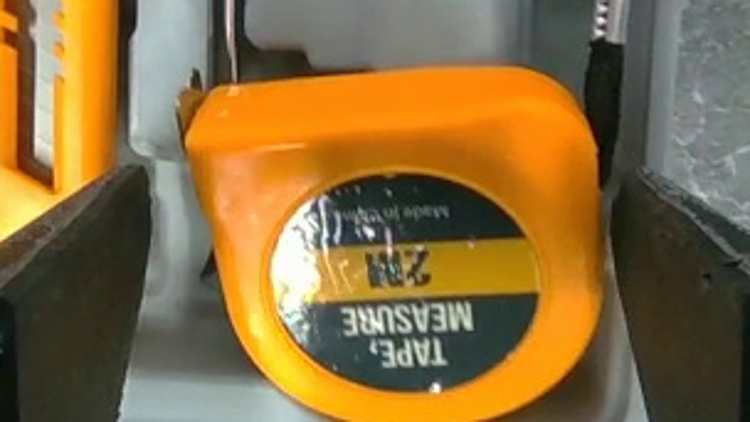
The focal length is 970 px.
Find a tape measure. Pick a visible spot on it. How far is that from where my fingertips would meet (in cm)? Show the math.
Where the fingertips would meet: at (379, 194), depth ≈ 14.9 cm
Tape measure: at (405, 218), depth ≈ 13.9 cm
Ahead = object depth - fingertip depth = 13.9 - 14.9 = -1.0 cm
Right of the fingertips ≈ 0.4 cm
Down from the fingertips ≈ 0.2 cm
Distance = √(ahead² + right² + down²) = √((-1.0)² + 0.4² + 0.2²) = 1.1 cm
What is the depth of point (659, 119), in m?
0.15
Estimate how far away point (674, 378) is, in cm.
12.0
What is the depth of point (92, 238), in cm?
12.1
